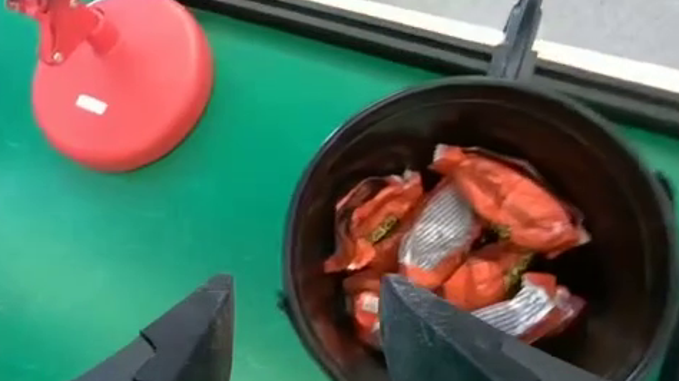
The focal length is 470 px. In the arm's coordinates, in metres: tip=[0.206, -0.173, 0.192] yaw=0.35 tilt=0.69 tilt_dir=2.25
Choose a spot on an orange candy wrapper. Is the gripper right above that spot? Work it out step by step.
Orange candy wrapper: pixel (529, 216)
Going straight down, the gripper lands at: (369, 336)
Error right in the picture ~ 0.081 m
Error up in the picture ~ 0.053 m
Picture right, in the arm's axes = (cos(yaw), sin(yaw)) = (cos(0.35), sin(0.35)) = (0.939, 0.343)
Picture up, in the arm's axes = (-sin(yaw), cos(yaw)) = (-0.343, 0.939)
Move = error right * picture right + error up * picture up = 0.081 * (0.939, 0.343) + 0.053 * (-0.343, 0.939) = (0.058, 0.078) m
Target = tip + move = (0.206, -0.173) + (0.058, 0.078) = (0.264, -0.095) m
Length of the move = sqrt(0.058**2 + 0.078**2) = 0.097 m
Lined up (within 0.02 m)? 0.097 >= 0.02, so no
